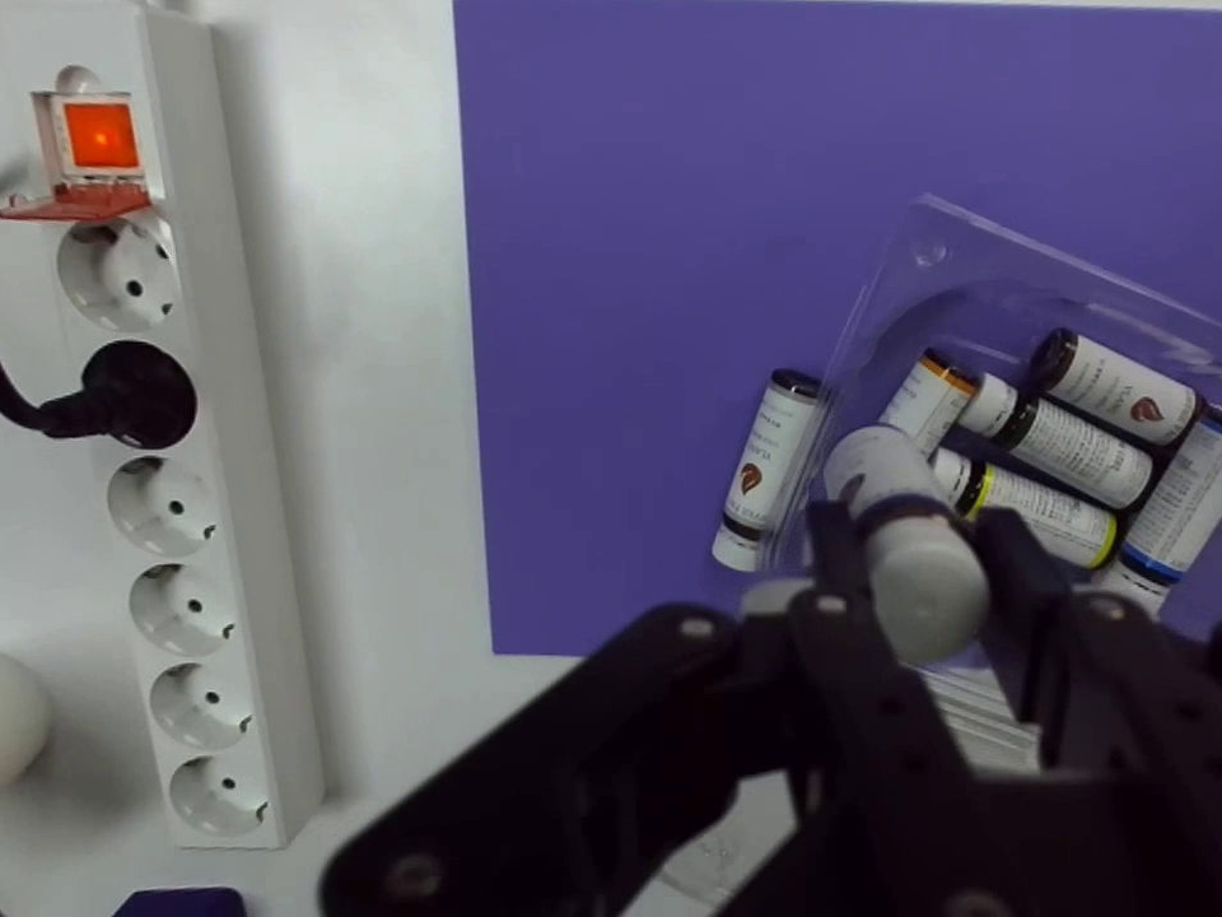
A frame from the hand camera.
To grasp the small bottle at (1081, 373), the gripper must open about 2.4 centimetres.
